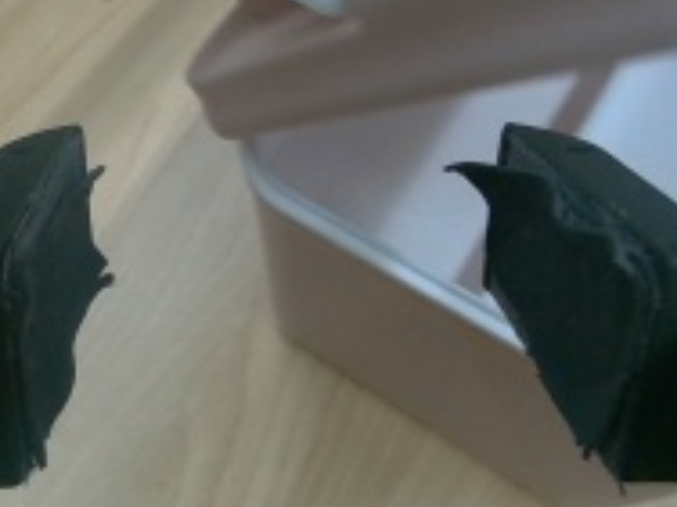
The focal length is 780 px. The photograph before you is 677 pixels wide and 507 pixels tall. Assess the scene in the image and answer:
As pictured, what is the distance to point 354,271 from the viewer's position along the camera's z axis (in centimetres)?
20.6

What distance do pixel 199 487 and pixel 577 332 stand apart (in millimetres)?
226

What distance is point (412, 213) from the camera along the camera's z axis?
0.750 ft

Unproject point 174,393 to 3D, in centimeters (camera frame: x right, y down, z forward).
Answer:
(-6.5, 5.5, 30.5)

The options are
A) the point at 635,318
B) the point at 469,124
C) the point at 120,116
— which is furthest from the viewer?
the point at 120,116

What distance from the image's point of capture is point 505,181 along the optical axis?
11.2cm

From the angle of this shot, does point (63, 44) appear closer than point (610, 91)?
No

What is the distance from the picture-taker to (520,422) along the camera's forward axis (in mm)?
242

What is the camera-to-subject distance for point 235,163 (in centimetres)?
35.1

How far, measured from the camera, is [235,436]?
30.0 cm

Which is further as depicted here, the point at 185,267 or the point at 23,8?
the point at 23,8

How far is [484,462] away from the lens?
11.69 inches

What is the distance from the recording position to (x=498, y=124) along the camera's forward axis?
0.800 feet

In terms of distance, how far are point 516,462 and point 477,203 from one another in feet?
0.324

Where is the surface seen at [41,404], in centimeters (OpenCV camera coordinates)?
(-3.2, 1.7, 8.3)

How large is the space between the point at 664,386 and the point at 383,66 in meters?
0.073

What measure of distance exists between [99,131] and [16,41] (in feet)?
0.246

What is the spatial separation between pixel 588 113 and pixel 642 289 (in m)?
0.170

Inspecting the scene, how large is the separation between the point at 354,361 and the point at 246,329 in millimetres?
55

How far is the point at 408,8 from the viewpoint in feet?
0.406

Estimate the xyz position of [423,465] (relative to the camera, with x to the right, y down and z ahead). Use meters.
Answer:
(0.030, 0.078, 0.300)

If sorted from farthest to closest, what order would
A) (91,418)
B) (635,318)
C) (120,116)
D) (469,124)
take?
1. (120,116)
2. (91,418)
3. (469,124)
4. (635,318)

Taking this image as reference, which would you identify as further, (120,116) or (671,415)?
(120,116)
